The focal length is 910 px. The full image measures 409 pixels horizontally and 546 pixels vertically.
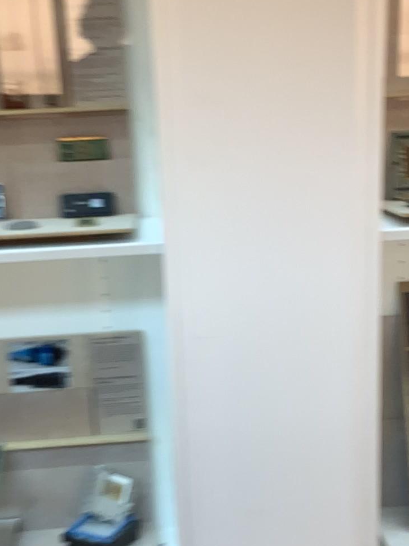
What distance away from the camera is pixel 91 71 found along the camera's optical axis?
7.73 ft

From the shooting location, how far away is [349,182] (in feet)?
7.15

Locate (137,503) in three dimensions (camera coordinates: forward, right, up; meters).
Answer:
(2.71, -0.20, -0.69)

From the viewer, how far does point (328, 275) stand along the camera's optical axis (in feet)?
7.25

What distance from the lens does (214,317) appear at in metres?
2.22

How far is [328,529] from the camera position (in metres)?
2.37

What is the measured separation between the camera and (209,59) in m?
2.07

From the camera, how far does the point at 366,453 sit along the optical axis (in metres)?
2.47

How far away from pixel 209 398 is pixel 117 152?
698 millimetres

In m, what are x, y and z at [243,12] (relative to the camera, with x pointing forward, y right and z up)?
(2.05, 0.09, 0.58)

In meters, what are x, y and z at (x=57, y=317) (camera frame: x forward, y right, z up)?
(2.57, -0.42, -0.13)

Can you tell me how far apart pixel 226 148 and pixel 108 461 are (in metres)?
1.06

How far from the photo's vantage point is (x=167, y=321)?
2227 mm

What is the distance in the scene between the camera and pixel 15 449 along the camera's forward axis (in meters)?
2.62
